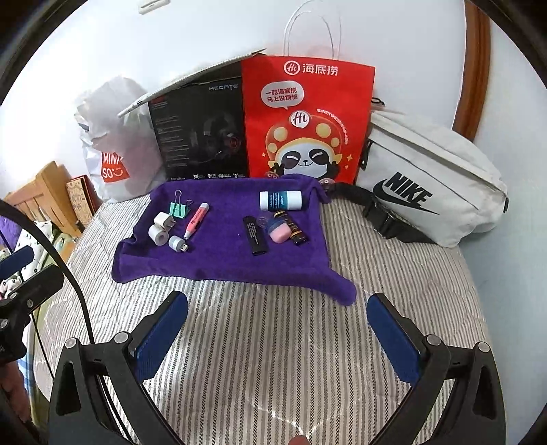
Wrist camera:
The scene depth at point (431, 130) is 26.7 cm.
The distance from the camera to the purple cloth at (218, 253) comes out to 32.8 cm.
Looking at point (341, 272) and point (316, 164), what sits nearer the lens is point (341, 272).
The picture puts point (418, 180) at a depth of 30.9 cm.
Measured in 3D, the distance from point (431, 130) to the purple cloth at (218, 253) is 43.3 cm.
